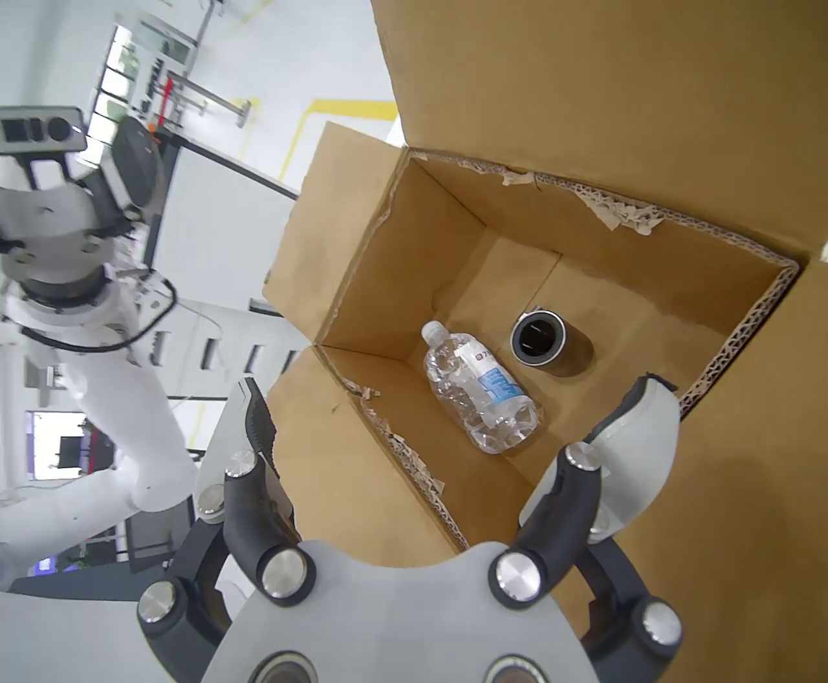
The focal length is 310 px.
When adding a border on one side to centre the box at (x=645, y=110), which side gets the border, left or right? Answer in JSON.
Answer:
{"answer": "right"}
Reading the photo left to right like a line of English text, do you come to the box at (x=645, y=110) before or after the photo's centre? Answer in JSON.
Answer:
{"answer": "after"}
